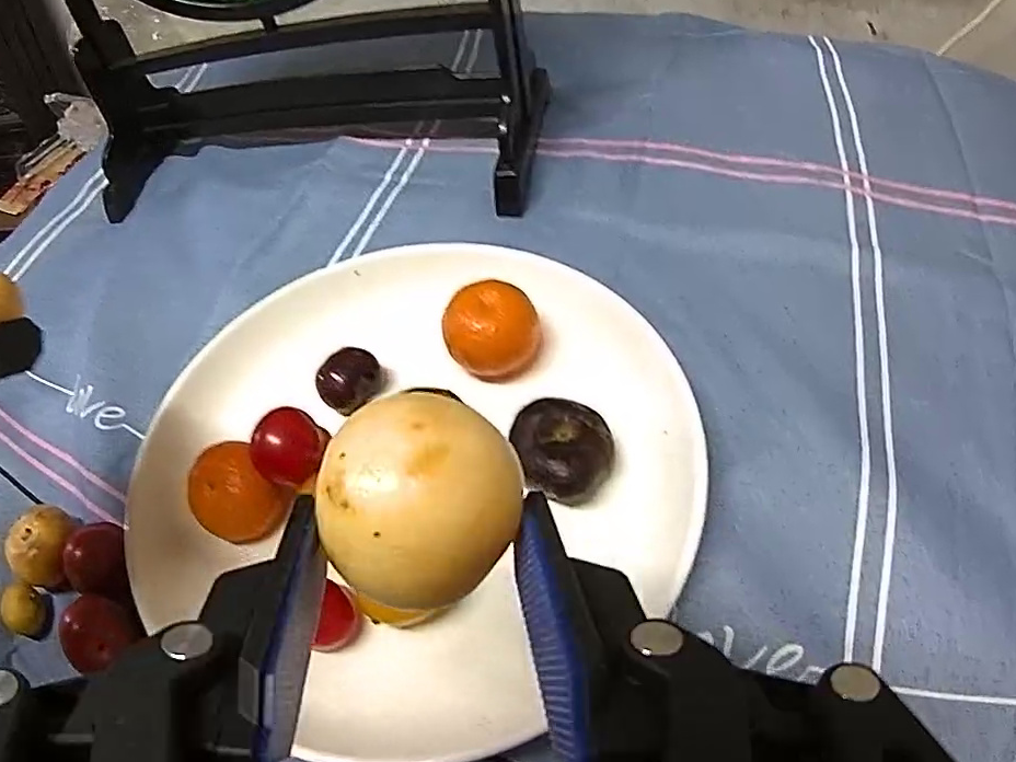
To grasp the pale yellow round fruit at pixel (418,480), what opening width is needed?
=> 34 millimeters
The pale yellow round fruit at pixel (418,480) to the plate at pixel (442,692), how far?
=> 171 millimeters
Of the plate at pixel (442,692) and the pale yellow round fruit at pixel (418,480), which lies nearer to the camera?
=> the pale yellow round fruit
